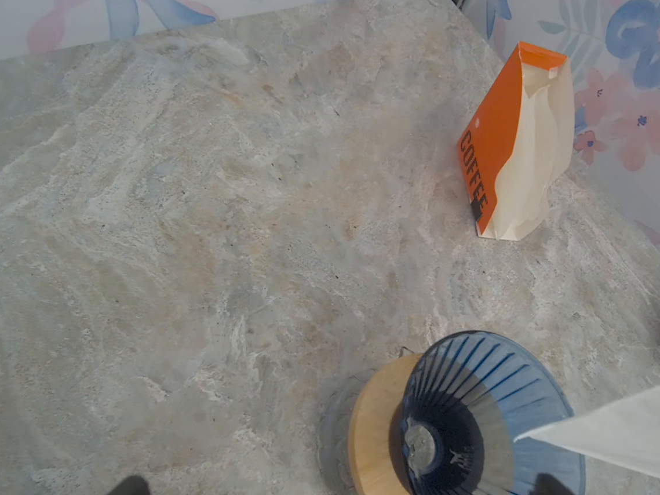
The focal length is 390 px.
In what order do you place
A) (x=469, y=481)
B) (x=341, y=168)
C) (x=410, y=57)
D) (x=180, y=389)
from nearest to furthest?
(x=469, y=481) → (x=180, y=389) → (x=341, y=168) → (x=410, y=57)

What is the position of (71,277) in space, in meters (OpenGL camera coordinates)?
(-0.201, -0.023, -0.310)

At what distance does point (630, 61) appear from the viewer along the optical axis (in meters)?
0.52

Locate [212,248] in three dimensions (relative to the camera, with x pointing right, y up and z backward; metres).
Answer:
(-0.104, -0.002, -0.350)

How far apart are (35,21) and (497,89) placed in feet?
1.47

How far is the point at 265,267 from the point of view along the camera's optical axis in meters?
0.35

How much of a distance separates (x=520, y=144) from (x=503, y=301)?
150mm

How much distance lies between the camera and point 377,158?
0.45 meters

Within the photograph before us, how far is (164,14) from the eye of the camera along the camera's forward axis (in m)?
0.44

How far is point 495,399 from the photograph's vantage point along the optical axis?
212 millimetres

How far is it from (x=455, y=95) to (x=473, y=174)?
142 mm

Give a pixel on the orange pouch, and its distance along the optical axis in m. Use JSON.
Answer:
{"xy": [495, 126], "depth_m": 0.410}

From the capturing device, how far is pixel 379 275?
1.257 feet

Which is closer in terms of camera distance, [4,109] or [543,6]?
[4,109]

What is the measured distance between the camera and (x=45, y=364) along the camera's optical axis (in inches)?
11.04

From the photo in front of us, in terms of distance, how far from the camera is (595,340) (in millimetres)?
417

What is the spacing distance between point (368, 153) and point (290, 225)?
0.434ft

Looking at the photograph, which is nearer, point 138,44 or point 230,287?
point 230,287

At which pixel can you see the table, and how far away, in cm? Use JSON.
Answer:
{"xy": [95, 217], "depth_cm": 33.6}
